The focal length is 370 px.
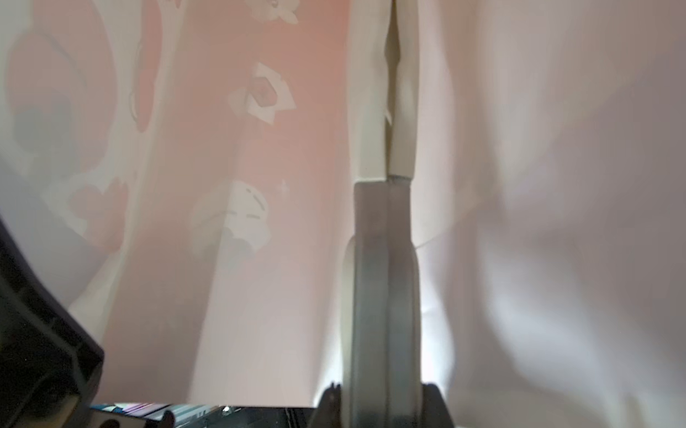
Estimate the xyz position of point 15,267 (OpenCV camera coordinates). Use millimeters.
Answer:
(-68, 10, 85)

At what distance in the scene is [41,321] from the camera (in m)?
0.099

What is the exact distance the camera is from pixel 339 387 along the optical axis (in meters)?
0.081

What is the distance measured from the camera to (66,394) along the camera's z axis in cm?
11.1

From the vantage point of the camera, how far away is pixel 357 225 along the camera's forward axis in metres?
0.080

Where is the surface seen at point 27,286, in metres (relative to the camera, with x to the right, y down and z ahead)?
(-0.070, 0.015, 0.091)

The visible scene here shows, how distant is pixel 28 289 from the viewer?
3.60 inches

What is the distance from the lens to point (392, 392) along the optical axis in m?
0.074

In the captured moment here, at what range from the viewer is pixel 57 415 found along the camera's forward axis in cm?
10.8

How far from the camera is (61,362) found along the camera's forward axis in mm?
108

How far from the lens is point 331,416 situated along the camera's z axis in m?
0.077

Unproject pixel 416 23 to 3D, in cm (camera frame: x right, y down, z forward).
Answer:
(1.7, -4.1, 8.2)
